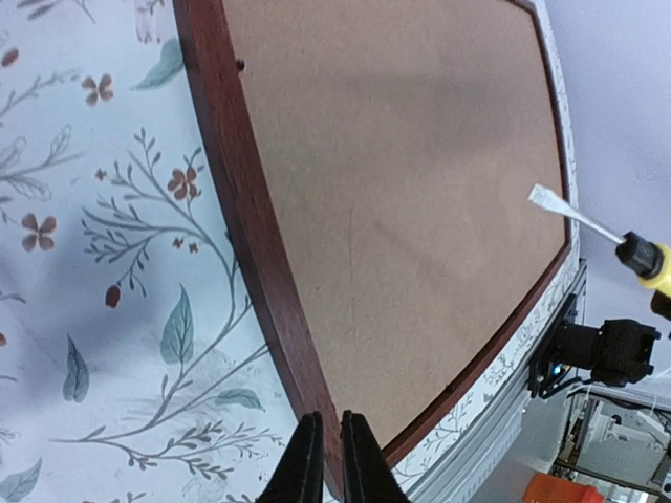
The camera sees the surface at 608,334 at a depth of 14.4 inches.
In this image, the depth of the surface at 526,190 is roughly 12.2 inches.
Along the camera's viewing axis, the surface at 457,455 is 11.4 inches out.
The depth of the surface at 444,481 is 11.0 inches.
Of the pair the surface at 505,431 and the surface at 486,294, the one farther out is the surface at 505,431.
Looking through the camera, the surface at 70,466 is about 3.9 inches away.
